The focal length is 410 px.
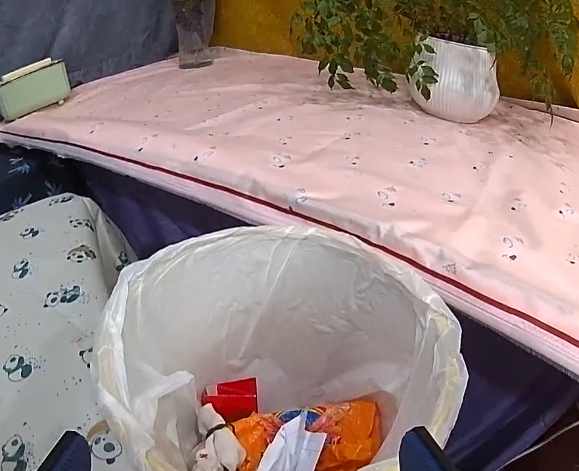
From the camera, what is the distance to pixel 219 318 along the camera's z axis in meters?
0.383

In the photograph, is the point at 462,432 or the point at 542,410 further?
the point at 462,432

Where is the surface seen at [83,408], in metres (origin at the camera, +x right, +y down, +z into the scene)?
(-0.132, 0.106, 0.218)

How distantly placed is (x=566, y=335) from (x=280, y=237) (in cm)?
24.9

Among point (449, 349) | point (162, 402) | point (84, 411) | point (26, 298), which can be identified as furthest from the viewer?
point (26, 298)

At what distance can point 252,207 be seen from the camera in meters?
0.396

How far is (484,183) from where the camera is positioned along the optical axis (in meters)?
0.423

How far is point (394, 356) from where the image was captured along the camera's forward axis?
33.0cm

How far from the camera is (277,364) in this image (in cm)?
43.4

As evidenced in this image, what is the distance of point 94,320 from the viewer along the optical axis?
0.962 ft

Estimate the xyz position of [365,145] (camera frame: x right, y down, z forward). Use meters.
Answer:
(0.095, -0.114, 0.497)

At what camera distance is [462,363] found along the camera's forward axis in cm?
23.1

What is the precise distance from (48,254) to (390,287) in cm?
33.6

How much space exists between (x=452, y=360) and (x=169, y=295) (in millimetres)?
227

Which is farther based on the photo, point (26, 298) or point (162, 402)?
point (26, 298)

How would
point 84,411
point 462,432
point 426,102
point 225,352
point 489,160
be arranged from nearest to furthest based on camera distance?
point 84,411 < point 225,352 < point 489,160 < point 462,432 < point 426,102

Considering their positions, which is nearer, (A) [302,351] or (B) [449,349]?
(B) [449,349]

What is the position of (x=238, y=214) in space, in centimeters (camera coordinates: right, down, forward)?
(-5.0, -2.1, 40.6)

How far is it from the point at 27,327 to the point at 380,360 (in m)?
0.312

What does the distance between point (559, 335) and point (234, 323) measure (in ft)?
0.971

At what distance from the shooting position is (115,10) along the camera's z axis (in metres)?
1.002

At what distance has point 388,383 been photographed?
0.324 m

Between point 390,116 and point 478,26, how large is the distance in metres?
0.217
